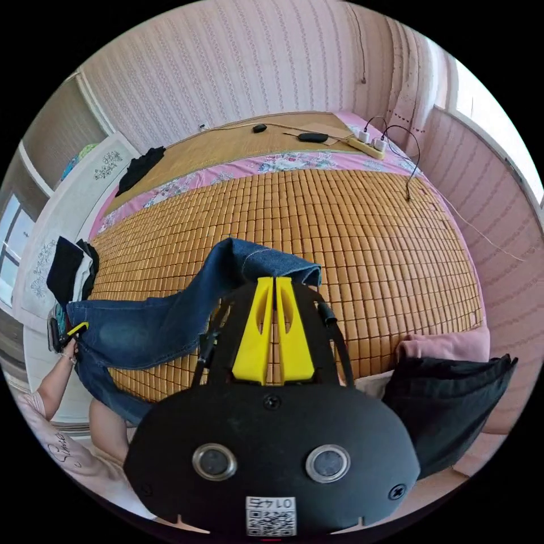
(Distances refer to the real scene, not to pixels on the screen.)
the spot at 184,149 → the spot at 383,361 length: 1.371 m.
the spot at 383,361 depth: 0.218 m.
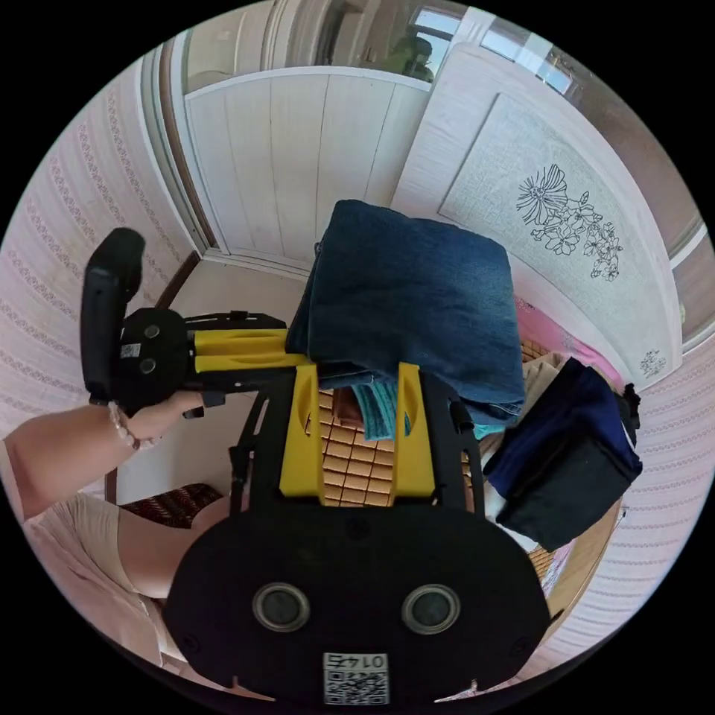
the spot at 425,447 → the spot at 444,443 length: 0.008 m.
the spot at 297,468 depth: 0.065 m.
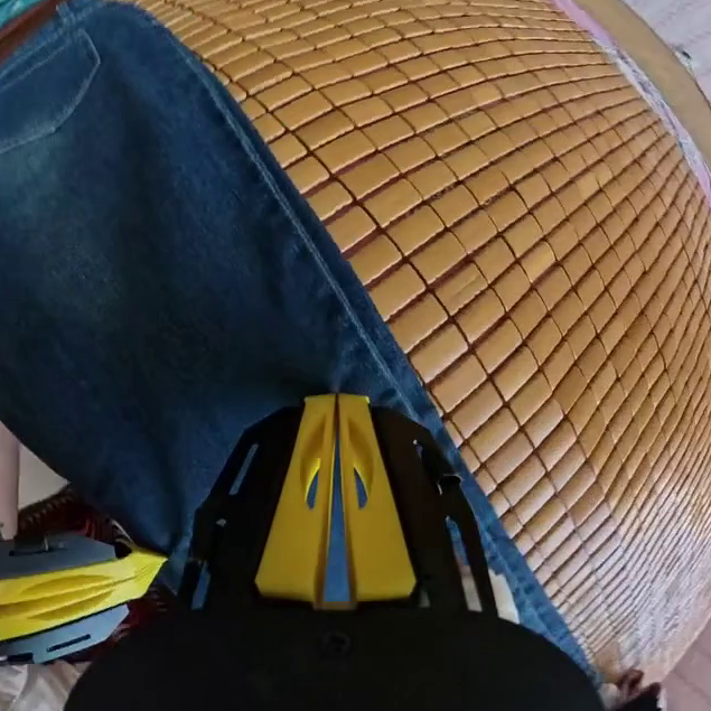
the spot at 337,162 → the spot at 129,365 length: 0.166 m.
the spot at 315,217 depth: 0.163 m.
